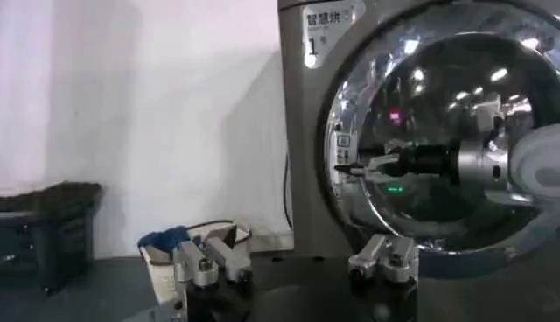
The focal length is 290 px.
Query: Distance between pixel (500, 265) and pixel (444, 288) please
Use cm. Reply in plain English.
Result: Going straight from pixel (500, 265) to pixel (444, 288) covers 9.6 cm.
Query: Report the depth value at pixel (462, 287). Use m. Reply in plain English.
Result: In camera coordinates, pixel (462, 287) has a depth of 0.485 m.
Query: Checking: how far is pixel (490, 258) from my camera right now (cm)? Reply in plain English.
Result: The distance from the camera to pixel (490, 258) is 47.8 cm.
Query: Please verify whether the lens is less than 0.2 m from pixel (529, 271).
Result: no
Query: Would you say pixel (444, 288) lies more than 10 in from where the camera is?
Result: yes
